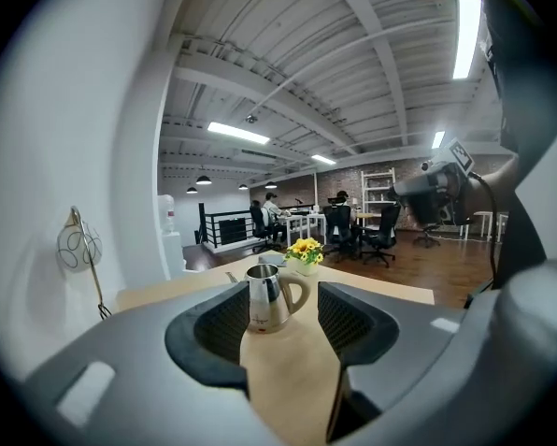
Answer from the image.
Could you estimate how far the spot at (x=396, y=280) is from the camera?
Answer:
5.1 ft.
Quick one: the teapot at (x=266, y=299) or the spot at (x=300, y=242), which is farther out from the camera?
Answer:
The spot at (x=300, y=242).
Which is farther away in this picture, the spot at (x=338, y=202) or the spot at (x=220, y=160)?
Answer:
The spot at (x=220, y=160).
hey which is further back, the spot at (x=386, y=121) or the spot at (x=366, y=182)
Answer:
The spot at (x=366, y=182).
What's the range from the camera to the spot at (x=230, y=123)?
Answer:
8.7 ft.
